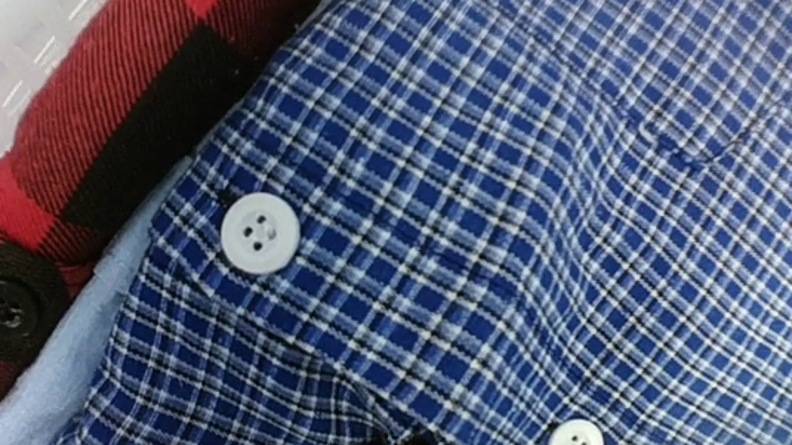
**Question:** depth from camera for the white button at (259, 225)
1) 2 cm
2) 14 cm
3) 8 cm
4) 4 cm
**Answer:** 3

**Question:** At what distance from the camera does the dark blue checked shirt appear?
1) 19 cm
2) 4 cm
3) 2 cm
4) 9 cm
**Answer:** 4

